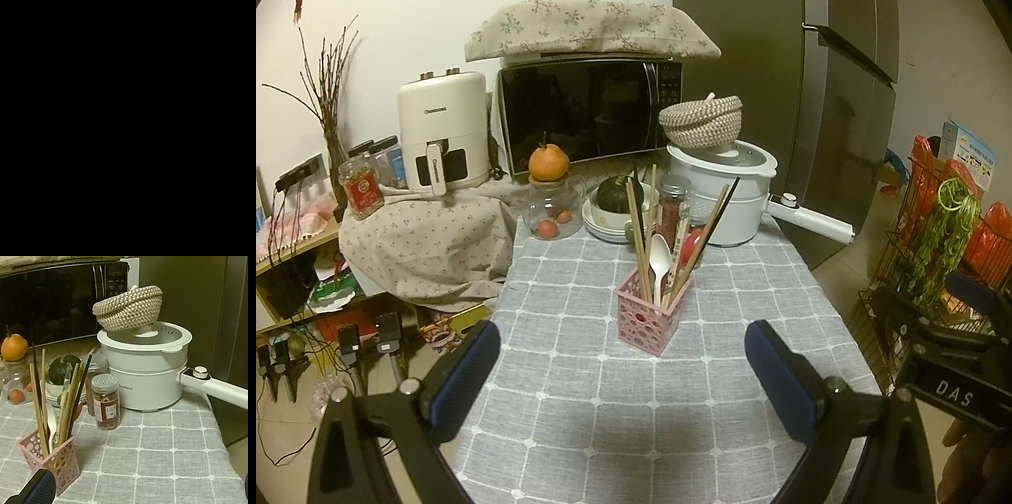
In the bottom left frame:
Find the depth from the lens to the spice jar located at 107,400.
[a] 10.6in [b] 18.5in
b
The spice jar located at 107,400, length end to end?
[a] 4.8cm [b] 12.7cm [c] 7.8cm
b
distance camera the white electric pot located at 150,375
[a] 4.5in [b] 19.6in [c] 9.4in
b
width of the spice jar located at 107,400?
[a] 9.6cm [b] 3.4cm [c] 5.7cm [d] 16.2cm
c
